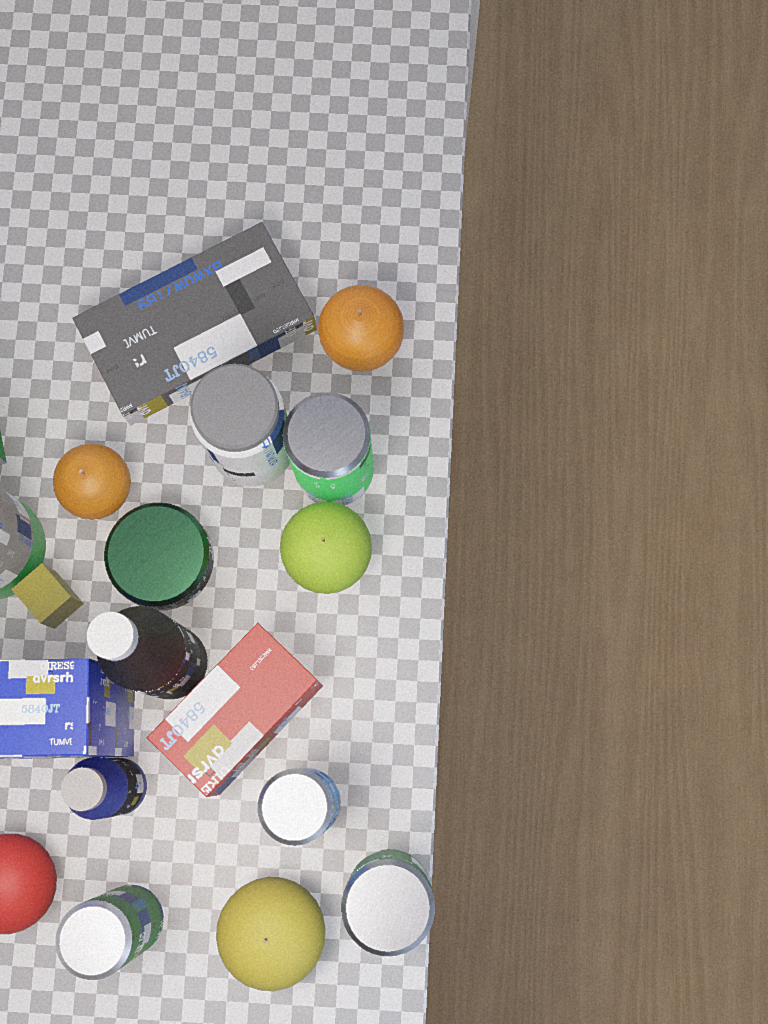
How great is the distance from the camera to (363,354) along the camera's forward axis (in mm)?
1076

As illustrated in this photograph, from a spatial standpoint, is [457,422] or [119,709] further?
[457,422]

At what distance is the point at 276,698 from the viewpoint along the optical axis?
1.002m

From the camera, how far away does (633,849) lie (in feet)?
5.495

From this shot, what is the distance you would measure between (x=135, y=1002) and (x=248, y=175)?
27.25 inches

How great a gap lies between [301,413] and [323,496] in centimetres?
9.1

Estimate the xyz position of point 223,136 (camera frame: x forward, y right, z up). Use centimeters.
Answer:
(117.1, -14.1, 33.0)

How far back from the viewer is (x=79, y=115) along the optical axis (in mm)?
1177

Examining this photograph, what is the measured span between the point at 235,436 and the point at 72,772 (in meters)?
0.269

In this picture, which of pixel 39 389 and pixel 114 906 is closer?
pixel 114 906

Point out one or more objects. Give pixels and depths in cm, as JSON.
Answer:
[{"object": "bottle", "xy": [104, 787], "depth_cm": 94.9}]

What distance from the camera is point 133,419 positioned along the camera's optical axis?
3.646 ft

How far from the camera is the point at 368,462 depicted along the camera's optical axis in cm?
103.2

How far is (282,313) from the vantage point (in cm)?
110.1

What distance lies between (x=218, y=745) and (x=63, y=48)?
2.102ft

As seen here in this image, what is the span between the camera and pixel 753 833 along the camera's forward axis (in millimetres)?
1676

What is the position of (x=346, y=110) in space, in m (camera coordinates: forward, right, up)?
(1.174, -0.033, 0.354)
